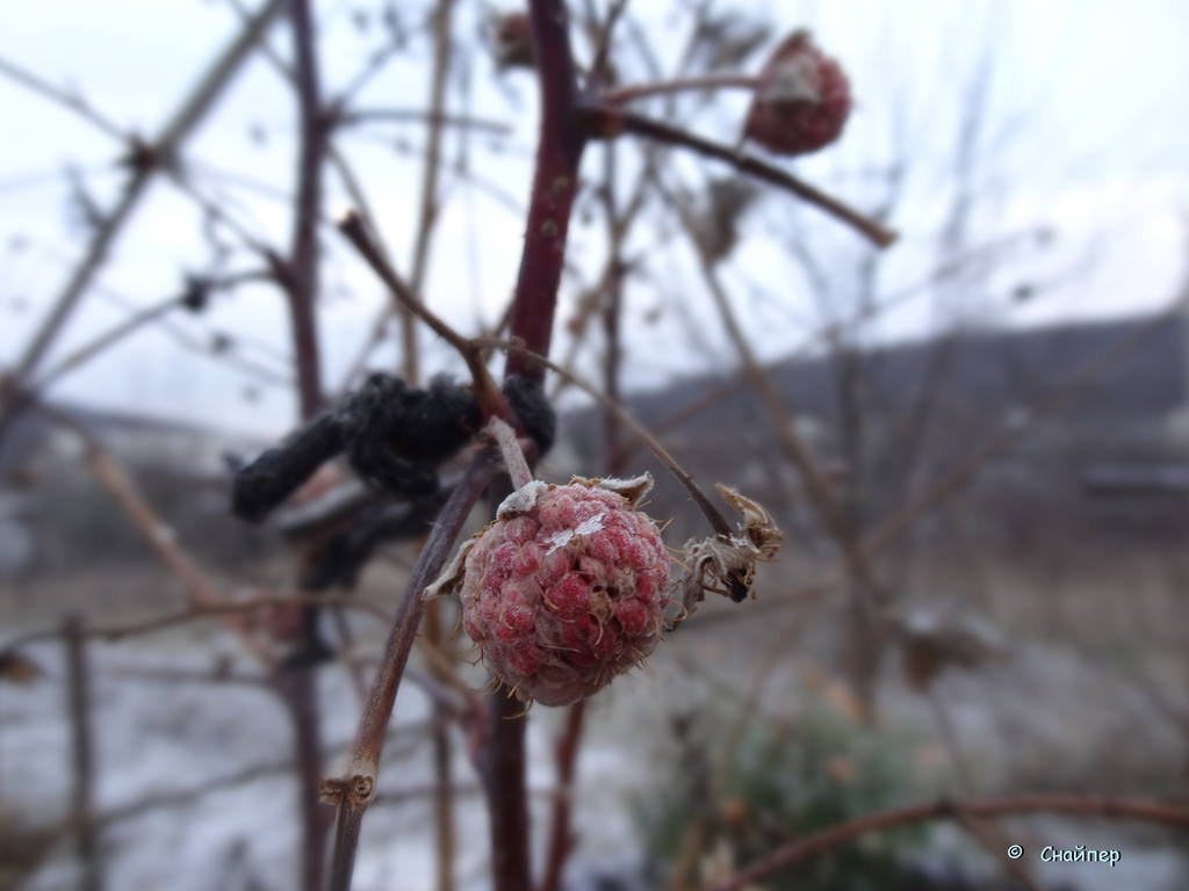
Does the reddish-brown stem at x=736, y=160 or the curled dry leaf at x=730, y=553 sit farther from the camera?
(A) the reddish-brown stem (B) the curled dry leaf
A

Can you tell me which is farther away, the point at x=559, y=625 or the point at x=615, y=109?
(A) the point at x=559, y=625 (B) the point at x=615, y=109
B

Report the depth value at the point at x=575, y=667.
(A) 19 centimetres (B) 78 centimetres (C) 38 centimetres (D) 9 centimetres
D

